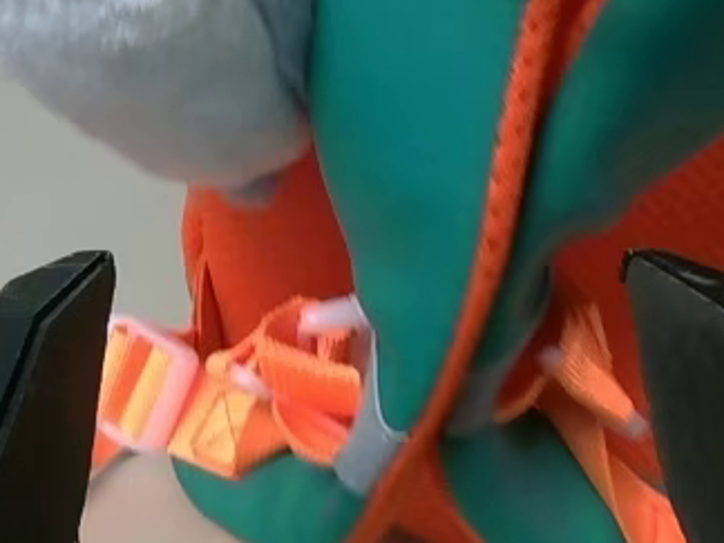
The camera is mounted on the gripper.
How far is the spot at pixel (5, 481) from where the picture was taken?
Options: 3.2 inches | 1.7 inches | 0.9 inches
3.2 inches
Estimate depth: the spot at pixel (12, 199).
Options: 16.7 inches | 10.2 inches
16.7 inches
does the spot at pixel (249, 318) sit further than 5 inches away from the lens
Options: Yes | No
Yes
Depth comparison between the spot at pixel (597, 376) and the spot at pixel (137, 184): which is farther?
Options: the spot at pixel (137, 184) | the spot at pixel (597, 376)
the spot at pixel (137, 184)
